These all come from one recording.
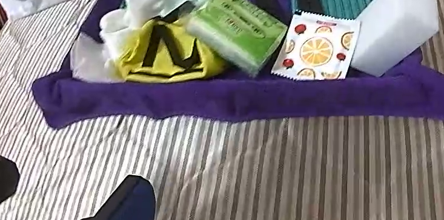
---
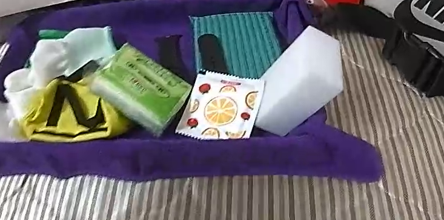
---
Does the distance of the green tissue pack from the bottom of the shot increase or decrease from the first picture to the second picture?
decrease
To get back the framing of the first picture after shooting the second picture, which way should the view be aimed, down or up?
down
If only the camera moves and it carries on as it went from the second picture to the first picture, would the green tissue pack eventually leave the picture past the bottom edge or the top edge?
the top edge
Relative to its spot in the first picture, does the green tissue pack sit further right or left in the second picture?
left
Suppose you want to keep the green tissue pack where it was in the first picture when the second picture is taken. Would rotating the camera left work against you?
no
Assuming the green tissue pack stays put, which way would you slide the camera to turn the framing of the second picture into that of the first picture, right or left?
left
